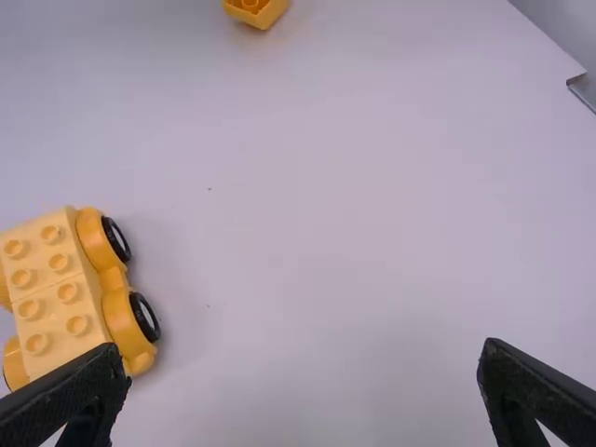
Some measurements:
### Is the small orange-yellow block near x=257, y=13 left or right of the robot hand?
left

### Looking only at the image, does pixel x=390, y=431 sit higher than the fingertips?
no

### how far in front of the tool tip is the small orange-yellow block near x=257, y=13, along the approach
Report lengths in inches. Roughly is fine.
10

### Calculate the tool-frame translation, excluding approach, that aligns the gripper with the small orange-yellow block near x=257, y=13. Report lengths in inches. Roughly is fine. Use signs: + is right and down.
-1, -4

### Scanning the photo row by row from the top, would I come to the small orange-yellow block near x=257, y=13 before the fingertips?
yes

